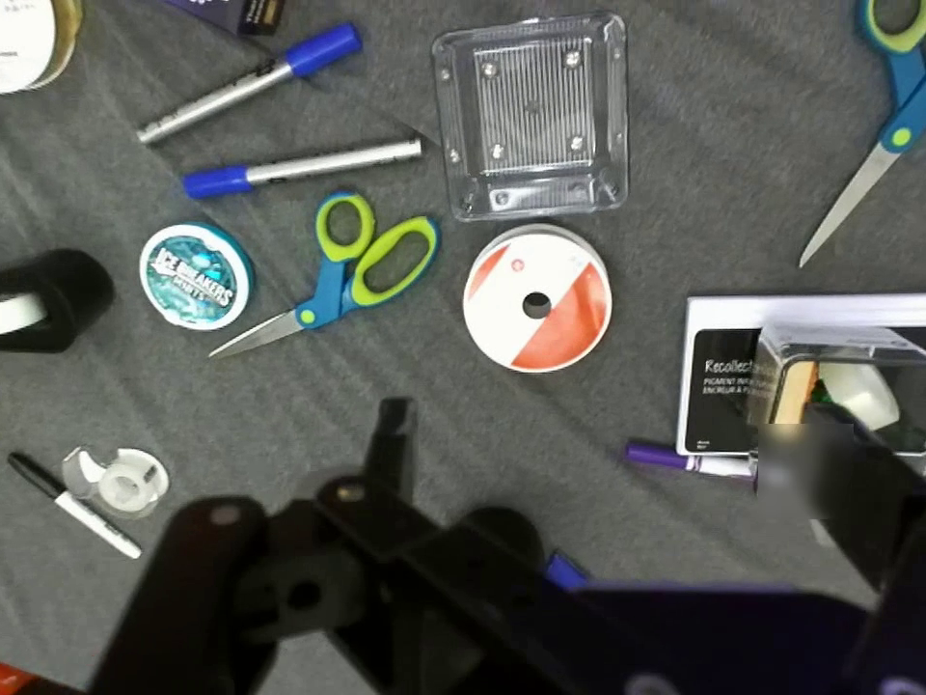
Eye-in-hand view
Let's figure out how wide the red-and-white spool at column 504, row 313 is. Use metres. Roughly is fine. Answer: 0.10 metres.
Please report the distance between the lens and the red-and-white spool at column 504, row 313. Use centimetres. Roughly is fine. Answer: 48 centimetres.
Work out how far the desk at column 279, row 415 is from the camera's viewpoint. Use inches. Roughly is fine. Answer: 22 inches.
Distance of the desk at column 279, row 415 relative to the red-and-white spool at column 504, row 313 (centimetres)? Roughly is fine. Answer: 21 centimetres.
